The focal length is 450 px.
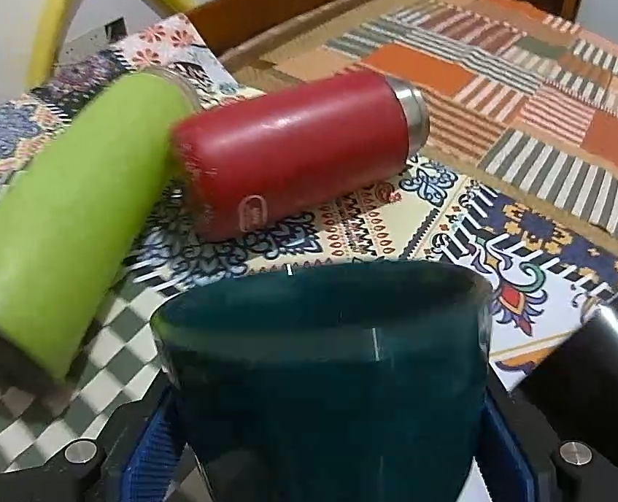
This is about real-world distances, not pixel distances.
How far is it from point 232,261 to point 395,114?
10.5cm

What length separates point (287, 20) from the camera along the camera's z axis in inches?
32.17

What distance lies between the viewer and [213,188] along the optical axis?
18.1cm

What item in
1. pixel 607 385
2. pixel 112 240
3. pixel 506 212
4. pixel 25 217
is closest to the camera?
pixel 607 385

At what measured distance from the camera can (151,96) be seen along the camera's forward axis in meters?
0.213

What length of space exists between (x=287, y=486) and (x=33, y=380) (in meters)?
0.129

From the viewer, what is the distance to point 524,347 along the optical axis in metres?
0.178

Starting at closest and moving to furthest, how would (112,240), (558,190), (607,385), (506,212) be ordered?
(607,385), (112,240), (506,212), (558,190)

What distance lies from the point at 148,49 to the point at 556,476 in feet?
2.199

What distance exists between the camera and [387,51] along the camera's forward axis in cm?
75.3

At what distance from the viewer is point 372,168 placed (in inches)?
8.47

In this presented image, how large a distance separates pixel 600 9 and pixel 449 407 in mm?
2091

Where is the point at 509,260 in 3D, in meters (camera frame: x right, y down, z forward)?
(0.100, 0.005, 0.211)

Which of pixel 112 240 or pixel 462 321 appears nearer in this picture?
pixel 462 321

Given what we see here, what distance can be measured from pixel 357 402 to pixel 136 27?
4.671 ft

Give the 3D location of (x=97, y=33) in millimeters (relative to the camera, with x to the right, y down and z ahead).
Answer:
(-610, -619, 1084)

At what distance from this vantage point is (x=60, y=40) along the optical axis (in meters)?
0.988

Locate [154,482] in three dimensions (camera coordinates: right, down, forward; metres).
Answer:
(-0.032, 0.048, 0.081)

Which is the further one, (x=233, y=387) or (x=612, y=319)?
(x=612, y=319)

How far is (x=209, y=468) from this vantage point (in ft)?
0.274

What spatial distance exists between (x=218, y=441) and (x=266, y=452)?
0.012 metres

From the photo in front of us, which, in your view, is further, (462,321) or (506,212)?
(506,212)

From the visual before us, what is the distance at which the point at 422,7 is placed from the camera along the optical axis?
0.912 metres
